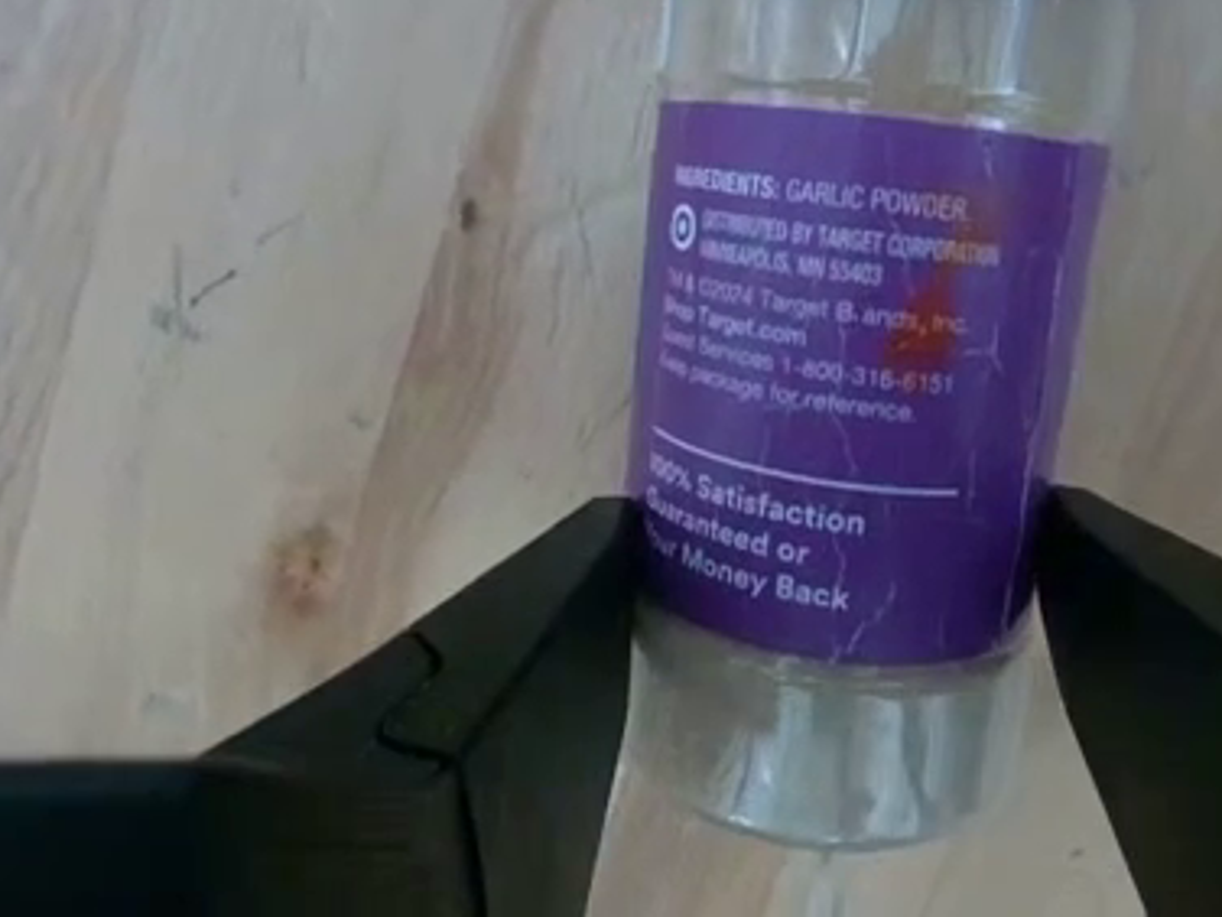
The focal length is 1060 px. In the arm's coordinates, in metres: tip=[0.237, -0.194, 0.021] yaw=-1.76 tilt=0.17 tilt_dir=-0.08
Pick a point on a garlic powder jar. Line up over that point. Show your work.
Garlic powder jar: at (882, 281)
Going straight down, the gripper lands at: (827, 525)
Gap right in the picture ≈ 0.004 m
Gap up in the picture ≈ 0.027 m
Picture right, in the arm's axes = (cos(yaw), sin(yaw)) = (cos(-1.76), sin(-1.76)) = (-0.188, -0.982)
Picture up, in the arm's axes = (-sin(yaw), cos(yaw)) = (0.982, -0.188)
Move = gap right × picture right + gap up × picture up = 0.004 × (-0.188, -0.982) + 0.027 × (0.982, -0.188) = (0.026, -0.009) m
New position = tip + move = (0.237, -0.194) + (0.026, -0.009) = (0.263, -0.203) m
Length of the move = √(0.026² + (-0.009)²) = 0.028 m
Lined up to begin with (within 0.02 m)? 0.028 ≥ 0.02, so no
